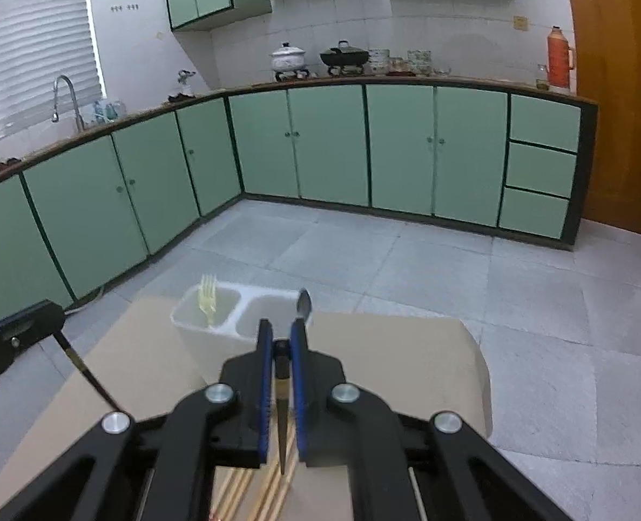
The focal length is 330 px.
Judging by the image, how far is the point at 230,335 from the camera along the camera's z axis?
0.310 m

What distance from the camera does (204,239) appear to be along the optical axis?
1.853 meters

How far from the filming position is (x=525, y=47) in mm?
1381

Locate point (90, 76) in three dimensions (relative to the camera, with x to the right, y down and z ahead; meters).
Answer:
(-1.419, -1.170, 1.474)

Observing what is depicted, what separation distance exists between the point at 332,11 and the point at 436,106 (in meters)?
1.103

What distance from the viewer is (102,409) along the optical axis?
1.150 ft

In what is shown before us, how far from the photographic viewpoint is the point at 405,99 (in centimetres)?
145.5

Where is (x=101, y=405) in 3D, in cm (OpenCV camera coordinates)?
(-29.8, 20.8, 35.6)

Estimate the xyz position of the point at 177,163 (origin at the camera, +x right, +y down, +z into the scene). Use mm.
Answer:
(-803, -551, 1697)

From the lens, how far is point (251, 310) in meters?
0.353

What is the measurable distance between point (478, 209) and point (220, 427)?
5.774 ft

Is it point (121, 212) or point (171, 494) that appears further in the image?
point (121, 212)

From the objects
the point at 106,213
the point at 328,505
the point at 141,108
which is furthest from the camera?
the point at 141,108

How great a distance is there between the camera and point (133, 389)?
384 millimetres

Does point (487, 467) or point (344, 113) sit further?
point (344, 113)

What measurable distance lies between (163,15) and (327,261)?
7.170 feet

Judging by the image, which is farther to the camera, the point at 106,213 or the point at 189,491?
the point at 106,213

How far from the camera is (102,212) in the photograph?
4.352 feet

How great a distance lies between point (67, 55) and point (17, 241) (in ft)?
4.089

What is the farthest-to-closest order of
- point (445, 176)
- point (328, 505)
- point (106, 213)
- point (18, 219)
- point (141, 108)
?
point (141, 108) > point (445, 176) > point (106, 213) > point (18, 219) > point (328, 505)

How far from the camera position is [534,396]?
0.823 m

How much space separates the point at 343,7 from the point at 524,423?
2.395m

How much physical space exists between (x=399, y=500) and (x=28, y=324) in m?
0.190
